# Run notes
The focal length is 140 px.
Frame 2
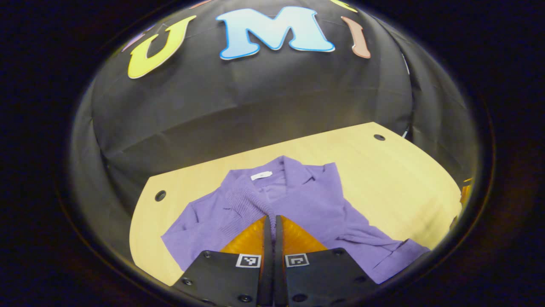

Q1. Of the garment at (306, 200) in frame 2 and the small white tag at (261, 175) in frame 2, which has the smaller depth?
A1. the garment

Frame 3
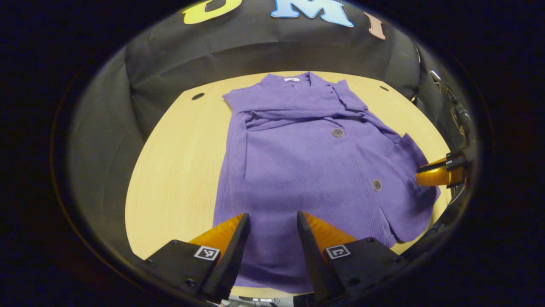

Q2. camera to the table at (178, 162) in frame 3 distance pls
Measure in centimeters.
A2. 25 cm

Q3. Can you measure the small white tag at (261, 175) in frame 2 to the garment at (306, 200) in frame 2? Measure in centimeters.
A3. 15 cm

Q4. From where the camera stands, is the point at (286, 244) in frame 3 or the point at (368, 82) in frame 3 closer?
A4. the point at (286, 244) in frame 3

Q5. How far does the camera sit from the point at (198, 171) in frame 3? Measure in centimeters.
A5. 23 cm

